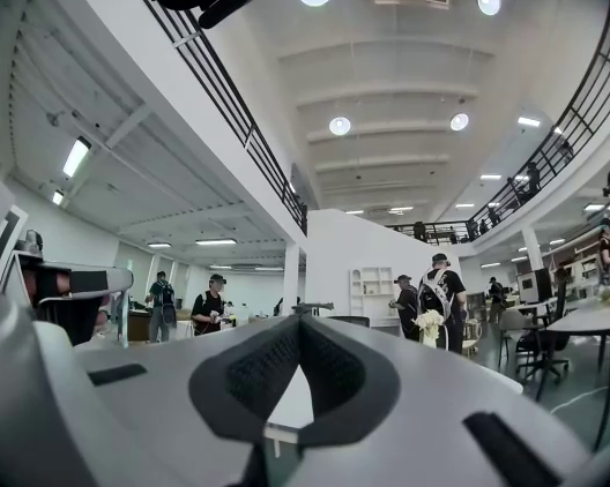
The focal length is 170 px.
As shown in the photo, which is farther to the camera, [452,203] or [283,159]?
[452,203]

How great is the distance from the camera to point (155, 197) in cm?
270.7

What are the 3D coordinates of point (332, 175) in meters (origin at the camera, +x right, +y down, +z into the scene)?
(1.285, -3.143, 7.729)

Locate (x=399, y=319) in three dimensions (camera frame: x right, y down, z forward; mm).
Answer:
(2238, 1827, 3764)

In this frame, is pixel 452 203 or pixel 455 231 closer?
pixel 455 231

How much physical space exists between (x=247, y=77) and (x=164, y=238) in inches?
207.32

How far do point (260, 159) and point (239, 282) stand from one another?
6.43 m

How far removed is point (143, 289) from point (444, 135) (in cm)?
1354.7

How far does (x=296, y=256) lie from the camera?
413.3 centimetres

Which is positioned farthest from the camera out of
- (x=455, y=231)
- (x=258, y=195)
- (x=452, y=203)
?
(x=452, y=203)

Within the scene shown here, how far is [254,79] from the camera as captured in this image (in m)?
2.64

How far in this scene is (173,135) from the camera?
1515 millimetres

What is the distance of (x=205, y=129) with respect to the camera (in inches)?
52.57

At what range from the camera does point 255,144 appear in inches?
111.05

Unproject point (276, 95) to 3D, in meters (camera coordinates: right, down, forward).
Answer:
(-0.673, -3.608, 3.375)

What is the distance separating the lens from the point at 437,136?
17.102 ft

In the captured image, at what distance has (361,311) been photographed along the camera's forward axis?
4.05m

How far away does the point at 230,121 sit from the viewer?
1.95 meters

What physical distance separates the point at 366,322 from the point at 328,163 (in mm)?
6976

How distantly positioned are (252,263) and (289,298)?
4.04m

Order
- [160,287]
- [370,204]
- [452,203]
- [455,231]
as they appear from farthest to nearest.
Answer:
[370,204], [452,203], [455,231], [160,287]

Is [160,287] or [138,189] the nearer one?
[138,189]

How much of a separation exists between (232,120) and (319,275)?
13.216 ft
